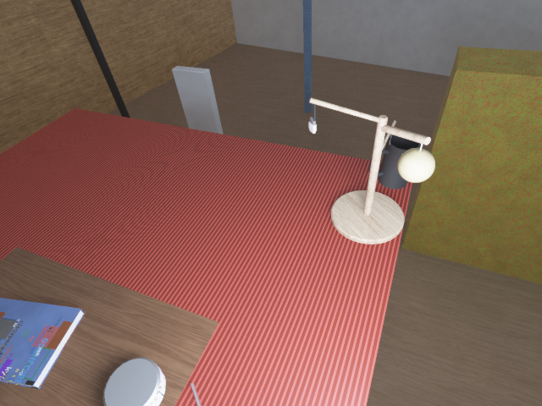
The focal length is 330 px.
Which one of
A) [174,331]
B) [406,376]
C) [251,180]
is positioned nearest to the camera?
[174,331]

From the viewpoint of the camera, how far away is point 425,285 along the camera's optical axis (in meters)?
1.539

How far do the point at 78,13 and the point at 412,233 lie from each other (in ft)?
7.475

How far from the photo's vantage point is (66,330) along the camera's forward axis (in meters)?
0.588

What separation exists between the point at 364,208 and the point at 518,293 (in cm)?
123.6

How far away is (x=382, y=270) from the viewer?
2.104 ft

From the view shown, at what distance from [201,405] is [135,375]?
0.364 feet

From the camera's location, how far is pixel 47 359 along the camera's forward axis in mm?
552

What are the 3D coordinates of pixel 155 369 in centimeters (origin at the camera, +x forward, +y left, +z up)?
(50.8, 17.8, -25.6)

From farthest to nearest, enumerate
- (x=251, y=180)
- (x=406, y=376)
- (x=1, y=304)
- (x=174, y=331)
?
(x=406, y=376) → (x=251, y=180) → (x=1, y=304) → (x=174, y=331)

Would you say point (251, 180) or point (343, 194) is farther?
point (251, 180)

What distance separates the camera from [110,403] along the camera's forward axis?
479 millimetres

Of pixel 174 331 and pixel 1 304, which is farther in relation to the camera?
pixel 1 304

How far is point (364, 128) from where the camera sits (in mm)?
2522

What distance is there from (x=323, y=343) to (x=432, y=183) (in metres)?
1.057

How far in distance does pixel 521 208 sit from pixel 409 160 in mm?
1079

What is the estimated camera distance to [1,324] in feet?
1.992

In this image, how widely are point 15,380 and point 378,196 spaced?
762 millimetres

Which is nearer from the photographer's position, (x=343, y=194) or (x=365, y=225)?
(x=365, y=225)

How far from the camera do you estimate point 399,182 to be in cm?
73.5

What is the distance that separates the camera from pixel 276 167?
900mm

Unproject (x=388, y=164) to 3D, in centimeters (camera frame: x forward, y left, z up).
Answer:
(72.0, -25.6, 8.4)

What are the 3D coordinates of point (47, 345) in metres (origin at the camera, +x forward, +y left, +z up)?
(0.570, 0.386, -0.246)
